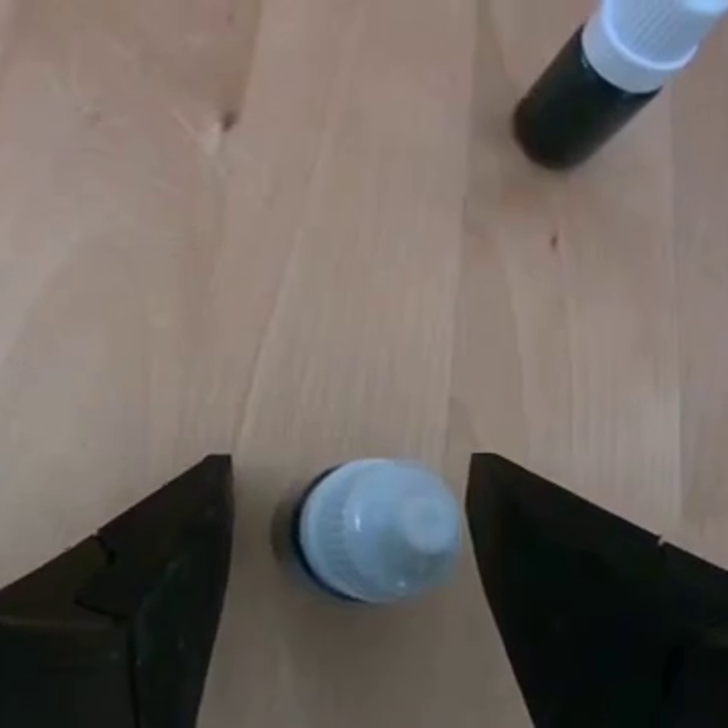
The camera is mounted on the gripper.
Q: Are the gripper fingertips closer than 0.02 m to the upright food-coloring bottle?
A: nope
